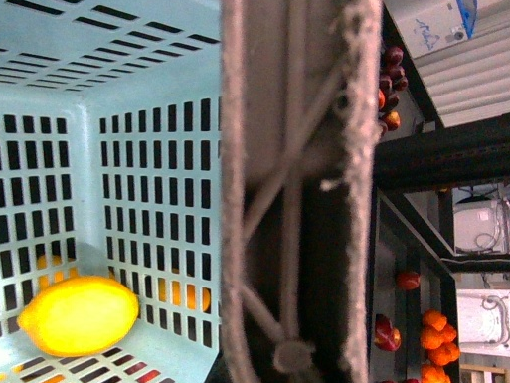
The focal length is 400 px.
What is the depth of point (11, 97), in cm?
28.2
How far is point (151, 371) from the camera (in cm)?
29.0
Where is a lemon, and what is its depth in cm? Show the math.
Position in the image: (78, 317)
Edge pixels: (36, 345), (124, 286)
Span in pixels = sqrt((124 - 36)^2 + (345 - 286)^2) = 106 px
True span ≈ 7.7 cm
Depth = focal length * true span / span in pixels = 400 * 7.7 / 106 = 29.1 cm
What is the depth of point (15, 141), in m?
0.289
